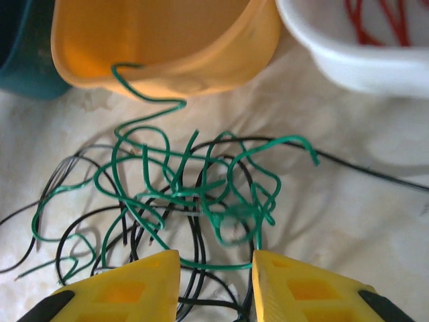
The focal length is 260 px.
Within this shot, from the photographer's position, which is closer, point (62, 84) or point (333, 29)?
point (333, 29)

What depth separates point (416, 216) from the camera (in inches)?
5.38

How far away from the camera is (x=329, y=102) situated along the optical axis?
0.164 meters

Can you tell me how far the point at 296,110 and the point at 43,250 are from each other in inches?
10.64

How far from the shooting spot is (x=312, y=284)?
0.235 ft

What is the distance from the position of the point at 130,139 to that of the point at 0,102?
23.9cm

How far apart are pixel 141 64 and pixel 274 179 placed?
0.155 m

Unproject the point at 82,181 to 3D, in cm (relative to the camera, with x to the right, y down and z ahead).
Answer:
(-12.7, 1.7, 25.1)

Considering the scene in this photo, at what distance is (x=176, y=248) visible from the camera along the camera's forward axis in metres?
0.196

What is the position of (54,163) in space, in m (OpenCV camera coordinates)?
(-0.167, 0.000, 0.273)

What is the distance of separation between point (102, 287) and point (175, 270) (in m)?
0.022

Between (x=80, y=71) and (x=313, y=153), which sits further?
(x=80, y=71)

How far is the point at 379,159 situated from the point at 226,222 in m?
0.101

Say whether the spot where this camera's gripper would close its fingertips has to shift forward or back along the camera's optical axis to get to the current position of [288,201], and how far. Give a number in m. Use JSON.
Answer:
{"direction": "forward", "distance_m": 0.073}

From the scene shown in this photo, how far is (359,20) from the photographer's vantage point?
0.156m

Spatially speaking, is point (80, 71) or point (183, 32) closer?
point (80, 71)

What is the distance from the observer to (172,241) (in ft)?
0.651

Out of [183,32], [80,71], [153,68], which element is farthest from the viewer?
[183,32]

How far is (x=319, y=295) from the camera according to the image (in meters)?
0.071

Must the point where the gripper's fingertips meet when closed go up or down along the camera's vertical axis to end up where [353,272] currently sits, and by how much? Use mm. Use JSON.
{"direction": "down", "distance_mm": 25}

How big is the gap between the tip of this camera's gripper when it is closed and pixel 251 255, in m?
0.084

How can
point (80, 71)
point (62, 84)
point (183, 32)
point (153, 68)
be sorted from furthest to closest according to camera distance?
1. point (62, 84)
2. point (183, 32)
3. point (80, 71)
4. point (153, 68)

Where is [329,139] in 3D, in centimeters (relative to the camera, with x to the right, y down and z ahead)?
(7.1, -1.5, 16.1)

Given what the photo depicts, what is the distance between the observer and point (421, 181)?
13.8 cm

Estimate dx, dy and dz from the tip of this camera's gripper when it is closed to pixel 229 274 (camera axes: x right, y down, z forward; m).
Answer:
(0.009, 0.038, 0.082)

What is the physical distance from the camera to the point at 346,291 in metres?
0.064

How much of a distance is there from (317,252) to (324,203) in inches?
1.15
